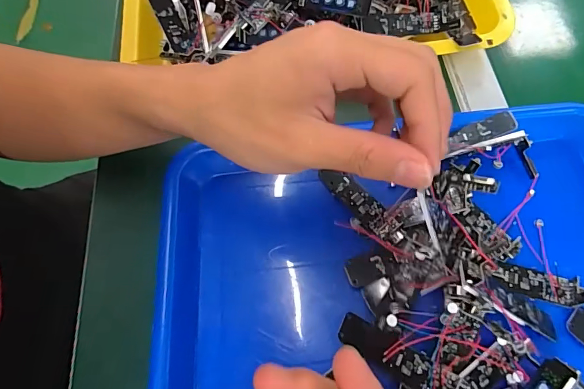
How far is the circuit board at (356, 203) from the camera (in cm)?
29.0
